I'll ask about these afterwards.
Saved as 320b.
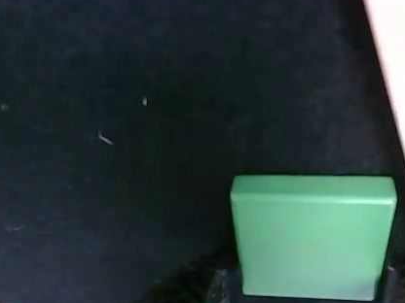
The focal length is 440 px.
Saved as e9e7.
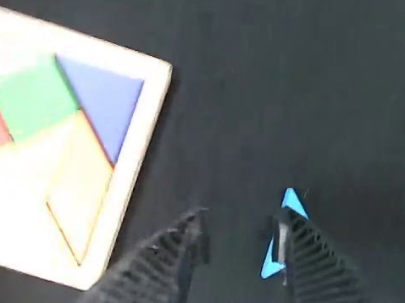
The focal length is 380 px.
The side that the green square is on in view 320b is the right.
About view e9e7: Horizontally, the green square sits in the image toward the left.
